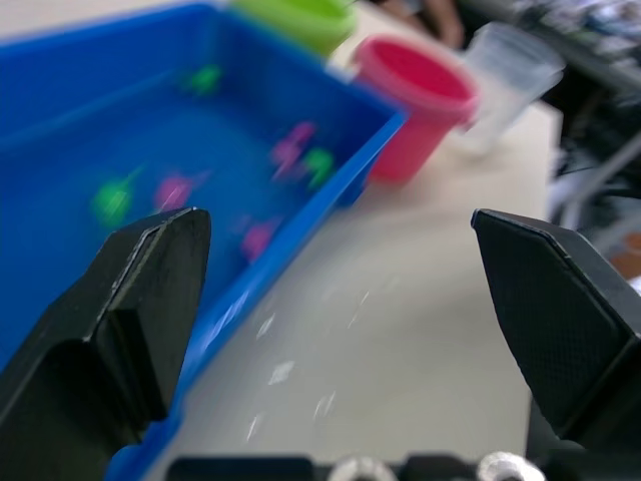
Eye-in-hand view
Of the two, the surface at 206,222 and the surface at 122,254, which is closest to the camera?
the surface at 122,254
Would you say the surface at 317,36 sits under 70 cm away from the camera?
Yes
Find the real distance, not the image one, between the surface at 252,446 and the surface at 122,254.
About 16.8 cm apart.
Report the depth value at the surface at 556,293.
About 6.8 cm.
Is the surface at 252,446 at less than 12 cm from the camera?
No
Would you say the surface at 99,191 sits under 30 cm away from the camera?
Yes
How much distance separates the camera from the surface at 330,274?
Maybe 28.7 cm.
